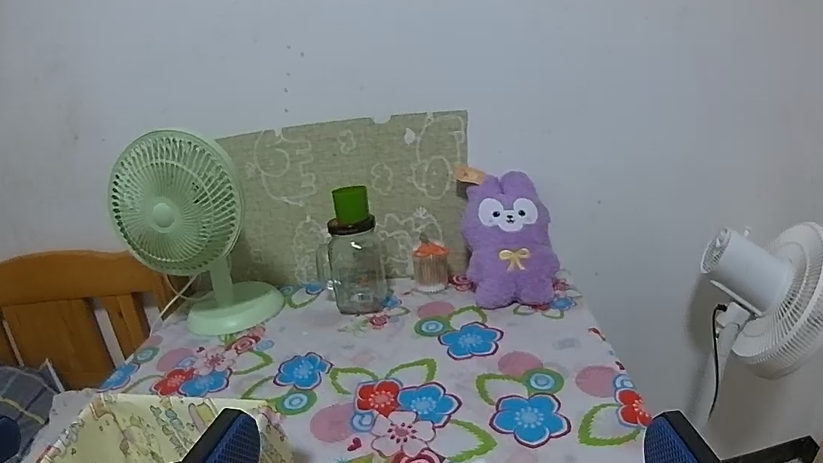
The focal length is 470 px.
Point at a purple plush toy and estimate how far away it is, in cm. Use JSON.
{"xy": [511, 266], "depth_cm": 68.0}
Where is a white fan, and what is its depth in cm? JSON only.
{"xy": [791, 287], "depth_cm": 62.7}
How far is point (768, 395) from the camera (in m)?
1.004
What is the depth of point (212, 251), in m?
0.602
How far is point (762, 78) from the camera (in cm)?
69.8
